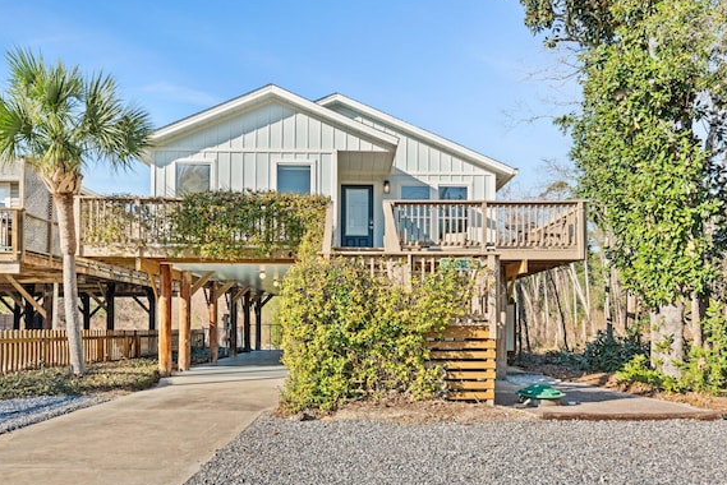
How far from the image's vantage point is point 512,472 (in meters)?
5.45

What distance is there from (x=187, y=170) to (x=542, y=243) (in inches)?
299

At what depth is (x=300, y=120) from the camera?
14.1 meters

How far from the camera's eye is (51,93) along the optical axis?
11504 millimetres

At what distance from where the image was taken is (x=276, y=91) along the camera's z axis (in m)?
13.9

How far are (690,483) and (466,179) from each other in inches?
415

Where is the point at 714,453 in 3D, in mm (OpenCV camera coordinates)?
(3426, 2061, 6319)

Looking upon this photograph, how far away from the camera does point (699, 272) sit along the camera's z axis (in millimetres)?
10899

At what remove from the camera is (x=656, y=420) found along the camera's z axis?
27.3 feet

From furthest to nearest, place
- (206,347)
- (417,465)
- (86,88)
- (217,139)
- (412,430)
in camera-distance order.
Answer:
1. (206,347)
2. (217,139)
3. (86,88)
4. (412,430)
5. (417,465)

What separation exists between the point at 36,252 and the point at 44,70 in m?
5.56

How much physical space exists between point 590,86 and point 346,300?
7402mm

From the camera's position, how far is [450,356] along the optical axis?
29.4ft

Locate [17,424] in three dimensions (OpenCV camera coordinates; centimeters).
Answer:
(-418, 220, 780)

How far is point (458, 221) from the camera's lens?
12.7 meters

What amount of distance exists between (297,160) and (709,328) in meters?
8.58

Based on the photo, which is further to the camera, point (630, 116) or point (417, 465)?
point (630, 116)

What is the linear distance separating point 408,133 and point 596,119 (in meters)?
4.28

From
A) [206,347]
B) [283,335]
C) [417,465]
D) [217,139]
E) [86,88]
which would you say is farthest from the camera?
[206,347]

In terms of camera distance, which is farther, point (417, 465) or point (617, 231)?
point (617, 231)

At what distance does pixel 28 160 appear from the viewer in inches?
468

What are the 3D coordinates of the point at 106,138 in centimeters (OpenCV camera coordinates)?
(-472, -191, 1180)

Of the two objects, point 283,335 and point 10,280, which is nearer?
point 283,335
